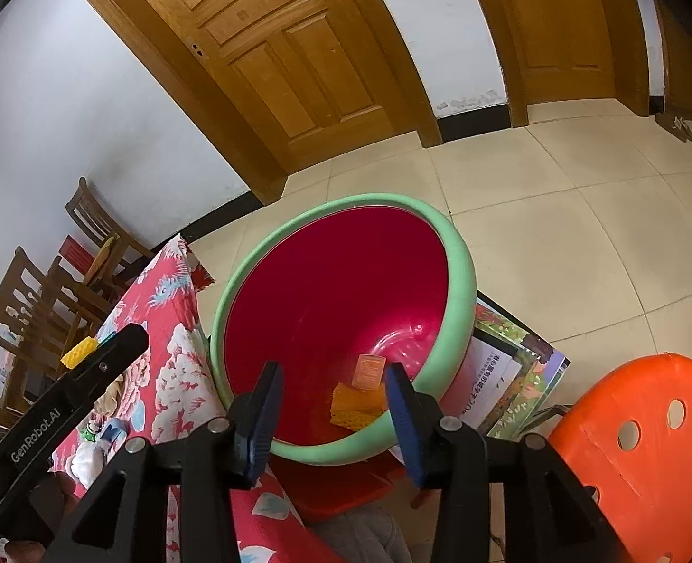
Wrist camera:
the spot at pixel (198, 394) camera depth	8.0 in
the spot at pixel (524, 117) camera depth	38.9 in
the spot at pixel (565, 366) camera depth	12.6 in
